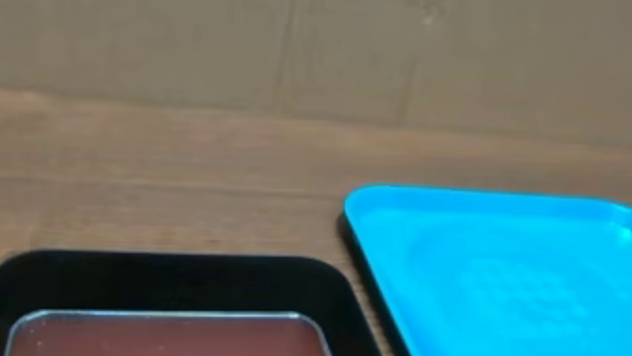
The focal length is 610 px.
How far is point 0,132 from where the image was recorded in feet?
1.582

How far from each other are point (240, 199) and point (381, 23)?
10.14 inches

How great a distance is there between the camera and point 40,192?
0.422 m

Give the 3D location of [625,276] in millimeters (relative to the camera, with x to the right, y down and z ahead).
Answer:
(242, 78, 495)

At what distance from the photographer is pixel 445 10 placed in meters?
0.632

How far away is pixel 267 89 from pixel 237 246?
24.5 centimetres

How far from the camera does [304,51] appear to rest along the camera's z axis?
2.010 feet

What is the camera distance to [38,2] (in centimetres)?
52.4

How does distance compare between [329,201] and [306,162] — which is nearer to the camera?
[329,201]

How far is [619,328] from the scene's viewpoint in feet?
1.417

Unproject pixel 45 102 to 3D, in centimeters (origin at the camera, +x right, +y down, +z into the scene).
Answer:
(-25.0, -7.0, 54.6)

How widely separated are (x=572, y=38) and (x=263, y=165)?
1.278ft

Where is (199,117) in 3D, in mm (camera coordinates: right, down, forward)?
(-114, -59, 589)

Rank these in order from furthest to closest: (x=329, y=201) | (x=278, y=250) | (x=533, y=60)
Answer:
1. (x=533, y=60)
2. (x=329, y=201)
3. (x=278, y=250)

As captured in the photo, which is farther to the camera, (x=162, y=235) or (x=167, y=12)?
(x=167, y=12)

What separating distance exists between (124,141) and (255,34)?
0.169 metres

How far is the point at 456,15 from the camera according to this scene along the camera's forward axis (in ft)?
2.090

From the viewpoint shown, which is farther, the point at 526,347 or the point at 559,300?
the point at 559,300

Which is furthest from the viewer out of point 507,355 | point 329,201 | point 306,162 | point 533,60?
point 533,60

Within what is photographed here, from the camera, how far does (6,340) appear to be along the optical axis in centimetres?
29.7

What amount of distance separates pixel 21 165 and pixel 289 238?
0.689ft

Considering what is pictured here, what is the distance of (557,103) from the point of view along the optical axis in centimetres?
72.4

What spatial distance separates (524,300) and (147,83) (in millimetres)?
388
